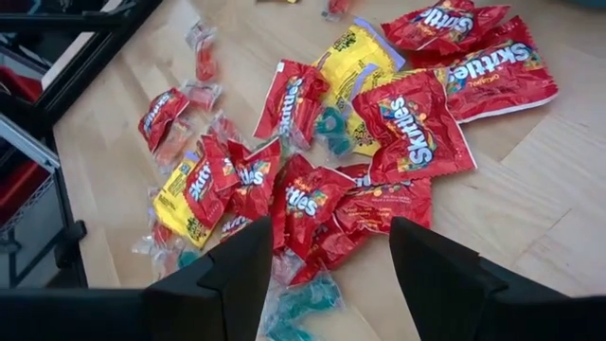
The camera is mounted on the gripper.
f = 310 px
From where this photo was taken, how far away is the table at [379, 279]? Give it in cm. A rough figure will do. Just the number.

21

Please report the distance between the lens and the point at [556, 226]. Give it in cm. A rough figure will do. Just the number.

18

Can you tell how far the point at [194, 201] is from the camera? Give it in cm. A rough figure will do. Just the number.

29

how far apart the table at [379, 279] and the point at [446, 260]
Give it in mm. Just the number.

154

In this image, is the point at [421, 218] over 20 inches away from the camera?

nope

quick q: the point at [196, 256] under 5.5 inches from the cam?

nope

